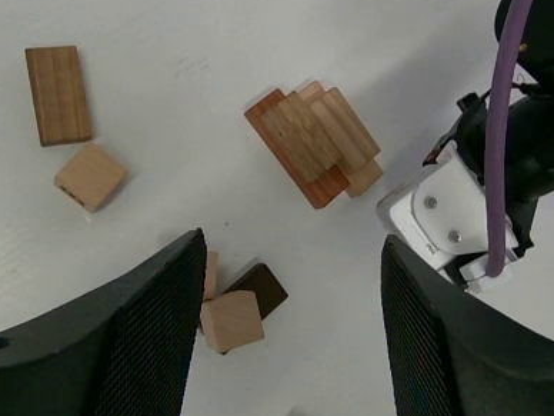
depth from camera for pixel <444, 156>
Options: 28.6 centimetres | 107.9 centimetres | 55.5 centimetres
28.6 centimetres
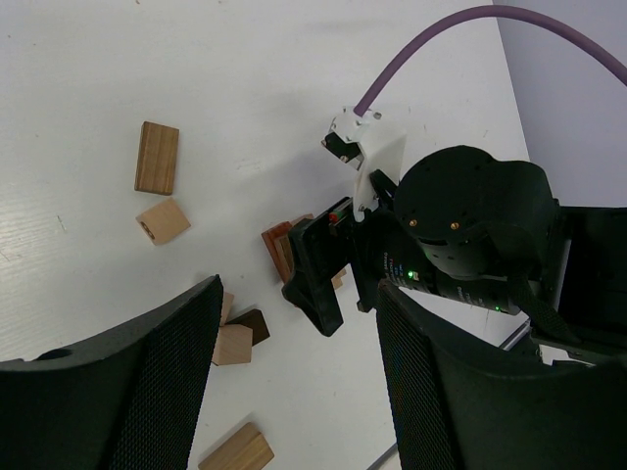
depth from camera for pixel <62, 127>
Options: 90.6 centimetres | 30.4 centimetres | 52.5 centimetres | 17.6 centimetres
30.4 centimetres
